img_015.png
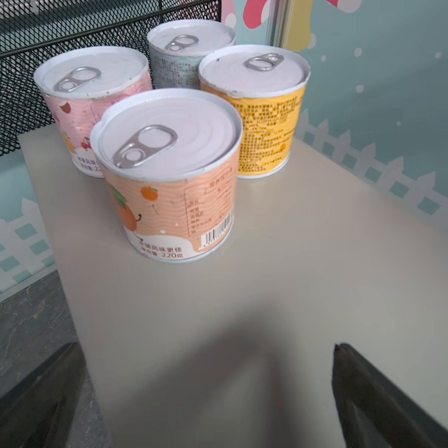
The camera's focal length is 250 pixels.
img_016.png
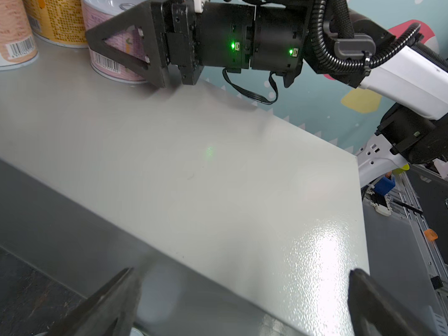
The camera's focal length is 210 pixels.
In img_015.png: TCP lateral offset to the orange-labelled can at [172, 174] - Left 1.3 centimeters.
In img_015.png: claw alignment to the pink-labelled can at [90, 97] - Left 6.7 centimeters, up 8.0 centimeters.
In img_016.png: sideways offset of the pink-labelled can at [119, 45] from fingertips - Left 11.8 centimeters.
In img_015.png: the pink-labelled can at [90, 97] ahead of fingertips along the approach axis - 10.5 centimeters.
